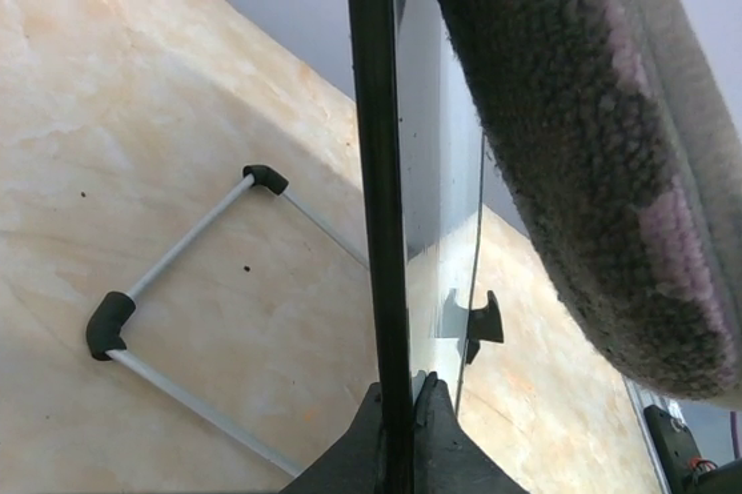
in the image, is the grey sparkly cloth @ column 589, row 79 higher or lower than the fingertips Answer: higher
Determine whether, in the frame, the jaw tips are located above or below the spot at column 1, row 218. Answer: below
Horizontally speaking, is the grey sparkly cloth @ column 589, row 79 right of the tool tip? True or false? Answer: true
